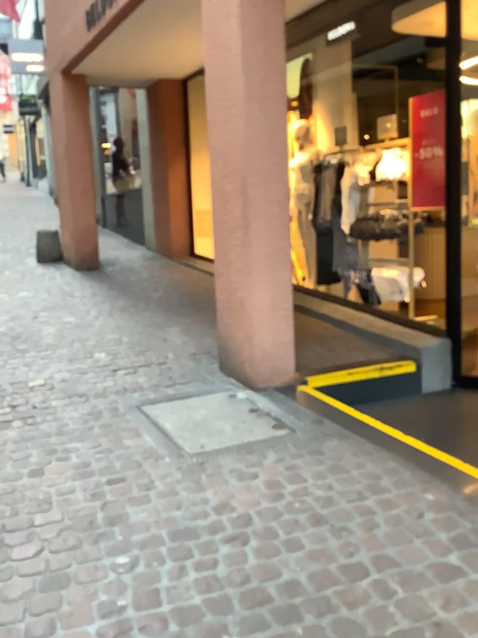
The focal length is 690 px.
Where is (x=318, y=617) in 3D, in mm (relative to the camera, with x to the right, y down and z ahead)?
(223, 832, 1964)

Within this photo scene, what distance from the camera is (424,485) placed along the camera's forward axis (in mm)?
2701

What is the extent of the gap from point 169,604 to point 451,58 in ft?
12.1

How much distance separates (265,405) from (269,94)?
1.68m

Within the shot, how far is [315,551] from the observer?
229 centimetres

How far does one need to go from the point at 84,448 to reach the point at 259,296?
1.30m

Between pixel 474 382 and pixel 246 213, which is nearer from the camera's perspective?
pixel 246 213

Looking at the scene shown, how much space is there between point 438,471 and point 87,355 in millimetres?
2585

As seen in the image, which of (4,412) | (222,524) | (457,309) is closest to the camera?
(222,524)

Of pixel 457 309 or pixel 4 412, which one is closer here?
pixel 4 412

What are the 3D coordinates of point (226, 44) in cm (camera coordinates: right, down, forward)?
(-7, -152, 381)

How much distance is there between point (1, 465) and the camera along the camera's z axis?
9.96 feet

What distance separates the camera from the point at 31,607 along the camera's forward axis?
6.73 feet

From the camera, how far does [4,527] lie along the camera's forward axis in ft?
8.22

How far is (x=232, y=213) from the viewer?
12.5 feet

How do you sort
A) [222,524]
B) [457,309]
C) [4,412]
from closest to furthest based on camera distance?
[222,524], [4,412], [457,309]

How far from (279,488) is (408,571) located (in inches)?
27.8

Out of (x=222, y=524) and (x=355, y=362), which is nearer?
(x=222, y=524)

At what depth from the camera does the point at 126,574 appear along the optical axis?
2.20 m

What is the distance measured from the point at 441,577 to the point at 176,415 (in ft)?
5.82

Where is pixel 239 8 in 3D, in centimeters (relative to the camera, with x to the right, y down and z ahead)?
(0, -167, 367)

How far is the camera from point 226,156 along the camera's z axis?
3.81 meters

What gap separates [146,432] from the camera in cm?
339
